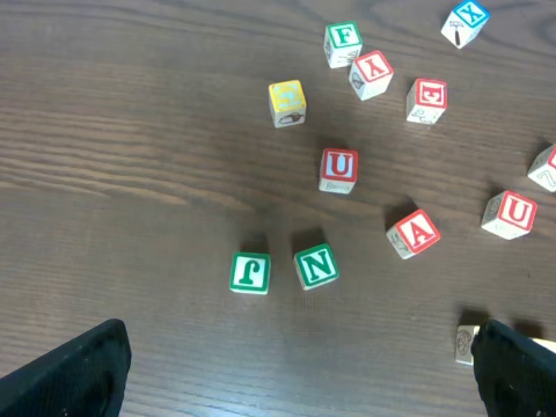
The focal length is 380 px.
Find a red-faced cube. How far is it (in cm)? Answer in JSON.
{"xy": [412, 235], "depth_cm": 31.6}
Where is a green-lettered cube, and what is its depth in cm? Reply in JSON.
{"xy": [250, 266], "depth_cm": 30.2}
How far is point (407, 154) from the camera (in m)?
0.37
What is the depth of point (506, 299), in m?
0.33
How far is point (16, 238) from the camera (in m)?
0.33
